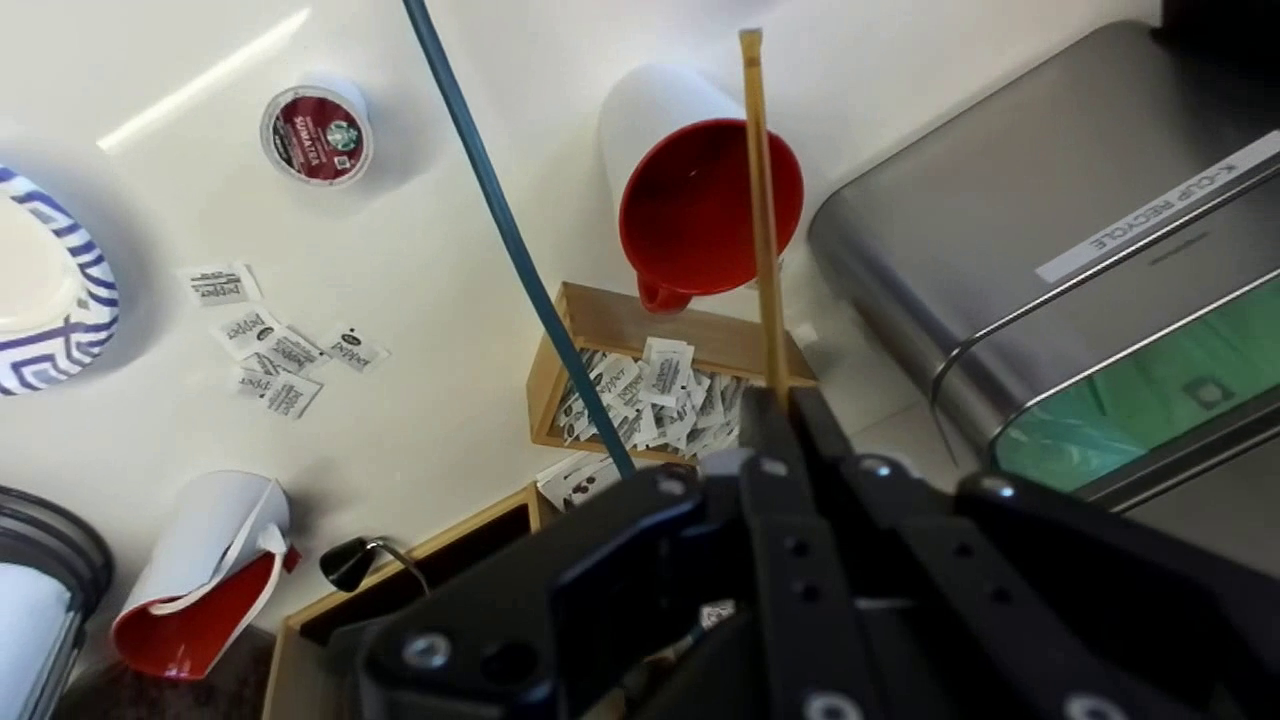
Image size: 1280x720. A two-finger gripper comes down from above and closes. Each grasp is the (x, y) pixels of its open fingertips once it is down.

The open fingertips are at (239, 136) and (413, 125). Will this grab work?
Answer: Yes

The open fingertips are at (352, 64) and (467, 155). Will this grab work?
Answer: No

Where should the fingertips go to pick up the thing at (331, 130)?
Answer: [[249, 84], [394, 147]]

